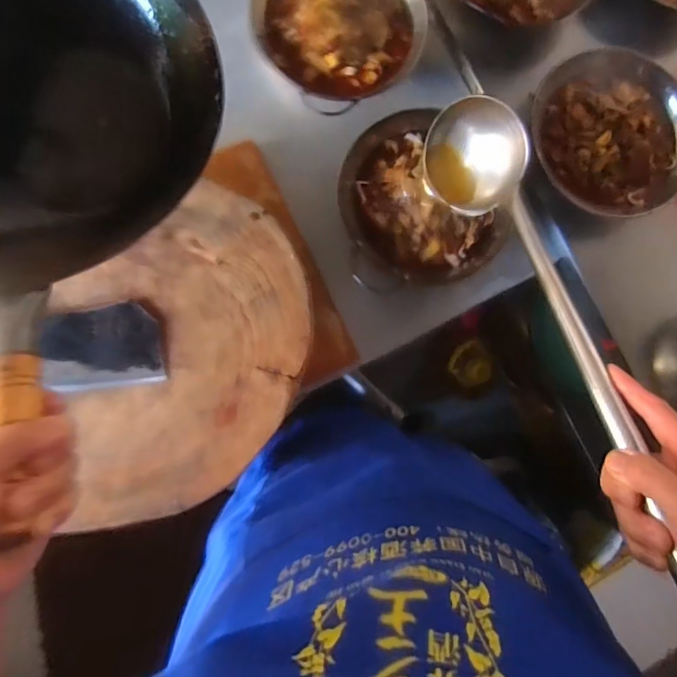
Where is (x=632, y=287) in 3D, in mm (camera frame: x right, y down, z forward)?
(433, -75, 669)

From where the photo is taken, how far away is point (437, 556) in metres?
0.320

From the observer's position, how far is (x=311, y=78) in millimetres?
618

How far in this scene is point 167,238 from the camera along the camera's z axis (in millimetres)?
558

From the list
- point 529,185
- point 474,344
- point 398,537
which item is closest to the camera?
point 398,537

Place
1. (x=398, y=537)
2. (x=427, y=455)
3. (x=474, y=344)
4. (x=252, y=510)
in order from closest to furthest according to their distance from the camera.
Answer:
1. (x=398, y=537)
2. (x=252, y=510)
3. (x=427, y=455)
4. (x=474, y=344)

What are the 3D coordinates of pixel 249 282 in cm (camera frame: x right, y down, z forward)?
(-10.0, -6.7, 56.8)

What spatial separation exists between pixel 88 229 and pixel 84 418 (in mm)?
223

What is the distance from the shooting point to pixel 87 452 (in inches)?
21.91

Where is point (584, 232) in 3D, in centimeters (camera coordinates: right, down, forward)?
(37.3, -16.2, 68.7)

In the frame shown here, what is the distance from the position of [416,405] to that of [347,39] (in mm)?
937

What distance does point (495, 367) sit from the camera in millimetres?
1158

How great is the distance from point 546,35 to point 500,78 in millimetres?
89

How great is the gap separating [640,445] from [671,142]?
470 mm

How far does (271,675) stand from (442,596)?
0.354ft

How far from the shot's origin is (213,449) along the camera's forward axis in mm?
576

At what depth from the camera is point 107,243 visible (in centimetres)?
43.1

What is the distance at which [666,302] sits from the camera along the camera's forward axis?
65.4 cm

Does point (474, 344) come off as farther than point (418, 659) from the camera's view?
Yes

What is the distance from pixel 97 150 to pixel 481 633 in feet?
1.696

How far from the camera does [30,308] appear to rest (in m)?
0.401

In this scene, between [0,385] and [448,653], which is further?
[0,385]

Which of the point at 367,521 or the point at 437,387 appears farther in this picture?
the point at 437,387
